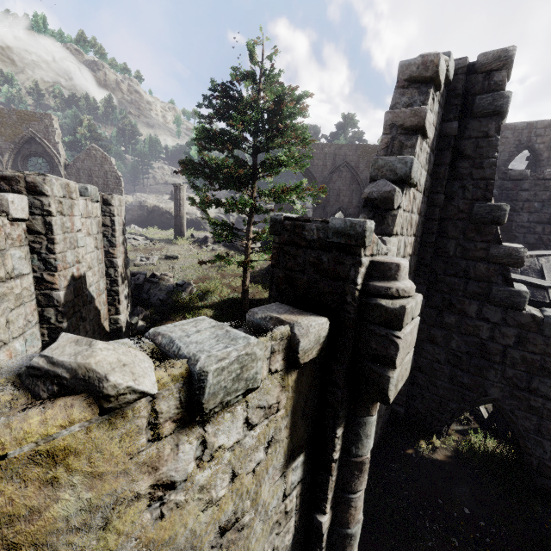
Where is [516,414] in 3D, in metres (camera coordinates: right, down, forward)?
(5.74, 3.32, 6.57)

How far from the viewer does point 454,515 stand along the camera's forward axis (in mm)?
6012

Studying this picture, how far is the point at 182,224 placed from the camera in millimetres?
24359

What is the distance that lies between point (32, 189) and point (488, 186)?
9.25 m

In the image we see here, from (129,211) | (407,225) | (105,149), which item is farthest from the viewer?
(105,149)

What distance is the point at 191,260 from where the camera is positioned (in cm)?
2017

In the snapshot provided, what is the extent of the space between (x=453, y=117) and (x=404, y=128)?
238 centimetres

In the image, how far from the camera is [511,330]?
645 cm

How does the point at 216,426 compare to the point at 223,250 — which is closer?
the point at 216,426

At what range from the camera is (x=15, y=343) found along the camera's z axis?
4.40 meters

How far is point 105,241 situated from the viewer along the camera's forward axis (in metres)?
8.84

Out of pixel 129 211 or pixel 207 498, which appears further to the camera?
pixel 129 211

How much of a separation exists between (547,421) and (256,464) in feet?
24.2

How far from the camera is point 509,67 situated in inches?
237

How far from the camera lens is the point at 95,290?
8.17m

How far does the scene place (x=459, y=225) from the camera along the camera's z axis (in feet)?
22.6

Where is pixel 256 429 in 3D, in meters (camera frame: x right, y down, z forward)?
(-0.18, 1.46, 2.62)

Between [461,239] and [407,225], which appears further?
[461,239]

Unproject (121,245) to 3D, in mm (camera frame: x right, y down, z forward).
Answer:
(-5352, -1034, 9594)

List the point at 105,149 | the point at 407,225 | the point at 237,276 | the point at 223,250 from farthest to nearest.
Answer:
the point at 105,149, the point at 223,250, the point at 237,276, the point at 407,225

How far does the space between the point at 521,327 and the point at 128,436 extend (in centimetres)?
805

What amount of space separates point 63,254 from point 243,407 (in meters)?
4.84

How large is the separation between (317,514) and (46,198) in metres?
6.51
